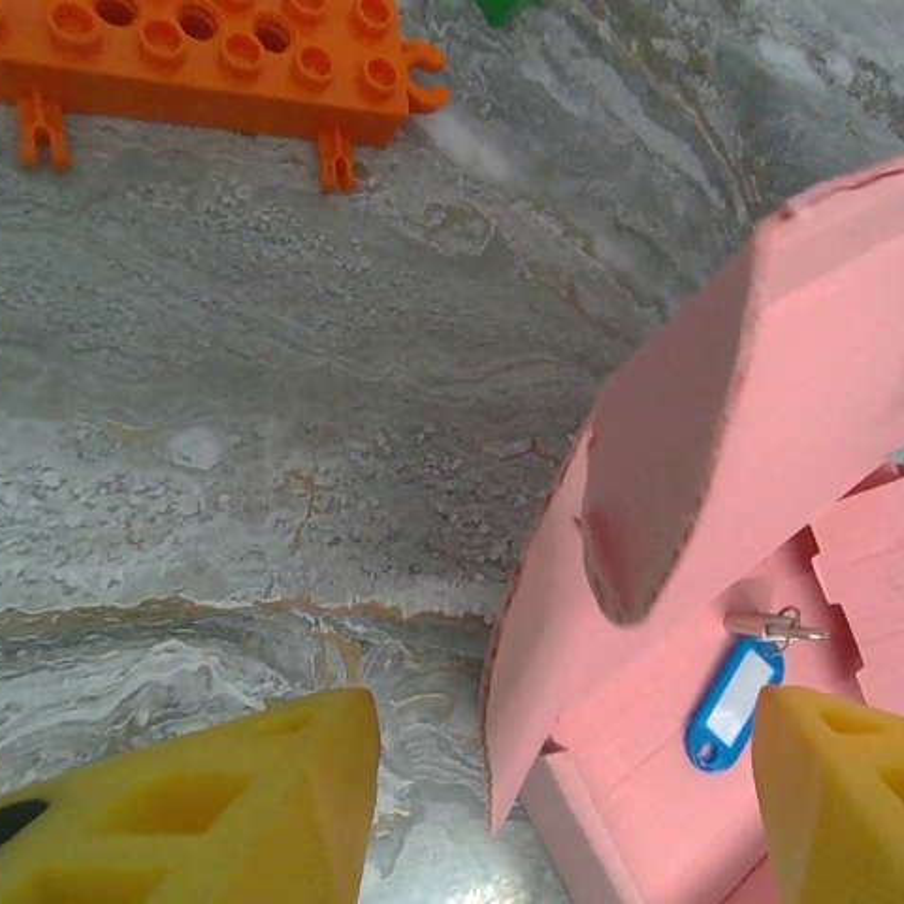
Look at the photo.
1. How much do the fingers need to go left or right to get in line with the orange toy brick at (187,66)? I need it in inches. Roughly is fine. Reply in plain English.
I'd say 3 inches to the left.
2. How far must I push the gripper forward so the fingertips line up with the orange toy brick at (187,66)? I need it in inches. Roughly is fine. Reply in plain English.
Approx. 4 inches.
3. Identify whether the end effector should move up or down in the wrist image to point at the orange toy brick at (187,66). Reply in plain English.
Up, in the camera frame.
